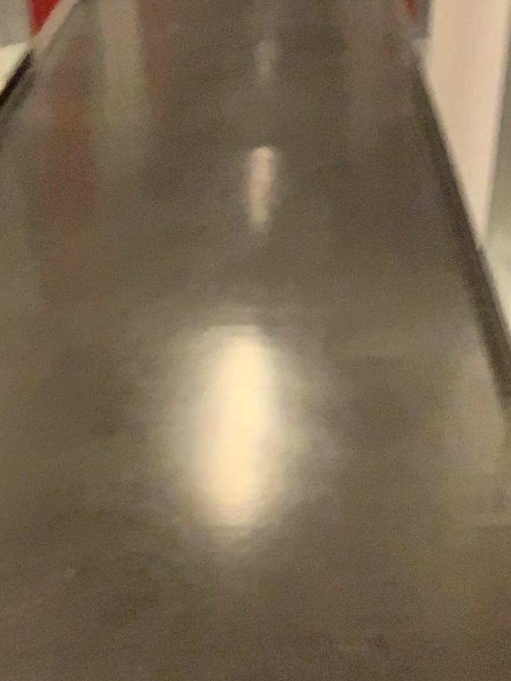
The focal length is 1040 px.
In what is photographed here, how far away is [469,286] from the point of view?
8.56ft

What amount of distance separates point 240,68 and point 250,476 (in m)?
2.48

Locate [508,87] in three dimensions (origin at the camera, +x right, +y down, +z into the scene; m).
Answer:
(0.49, -0.49, 2.00)

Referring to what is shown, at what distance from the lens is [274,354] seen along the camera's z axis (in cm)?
239

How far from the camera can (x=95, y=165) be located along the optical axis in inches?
130

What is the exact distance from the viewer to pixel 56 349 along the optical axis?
241 centimetres

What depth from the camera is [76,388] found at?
228 cm

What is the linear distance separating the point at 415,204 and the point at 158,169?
0.83 m

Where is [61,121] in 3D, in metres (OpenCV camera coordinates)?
(-0.69, -0.78, 3.65)

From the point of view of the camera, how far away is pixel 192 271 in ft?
8.92

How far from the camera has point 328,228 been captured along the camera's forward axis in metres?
2.92

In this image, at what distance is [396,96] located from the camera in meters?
3.75

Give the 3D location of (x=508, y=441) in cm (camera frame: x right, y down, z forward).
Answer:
(50, 20, 206)

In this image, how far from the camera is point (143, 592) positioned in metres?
1.78

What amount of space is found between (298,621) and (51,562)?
451 millimetres
